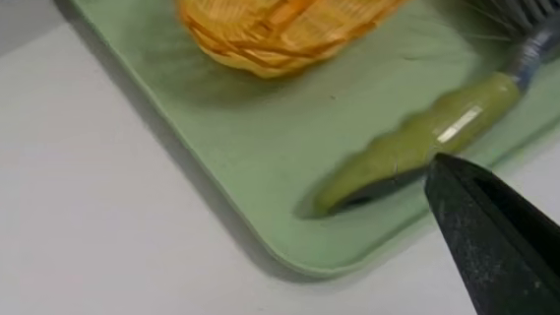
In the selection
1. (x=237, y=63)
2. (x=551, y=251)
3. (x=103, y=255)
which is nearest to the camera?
(x=551, y=251)

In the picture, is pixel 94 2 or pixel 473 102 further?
pixel 94 2

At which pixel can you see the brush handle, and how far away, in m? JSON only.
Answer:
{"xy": [421, 139], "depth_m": 0.327}

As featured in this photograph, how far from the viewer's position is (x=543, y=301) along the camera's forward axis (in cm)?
9.6

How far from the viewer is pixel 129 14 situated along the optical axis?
0.383 metres

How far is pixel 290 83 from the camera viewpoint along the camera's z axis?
14.55 inches

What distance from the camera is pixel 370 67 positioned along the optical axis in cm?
38.0

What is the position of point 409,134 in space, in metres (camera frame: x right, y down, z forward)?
(0.060, -0.011, 0.329)

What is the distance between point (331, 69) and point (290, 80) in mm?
24

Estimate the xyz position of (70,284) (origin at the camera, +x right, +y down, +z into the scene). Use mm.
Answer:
(-103, 63, 299)

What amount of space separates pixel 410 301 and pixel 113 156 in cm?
16.7

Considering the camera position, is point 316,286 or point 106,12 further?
point 106,12

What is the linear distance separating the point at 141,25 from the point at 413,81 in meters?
0.160

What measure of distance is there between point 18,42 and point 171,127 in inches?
4.65

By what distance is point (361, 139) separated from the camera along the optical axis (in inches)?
14.01

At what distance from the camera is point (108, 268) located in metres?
0.305

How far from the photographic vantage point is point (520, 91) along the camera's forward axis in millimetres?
346

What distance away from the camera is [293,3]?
1.245 feet
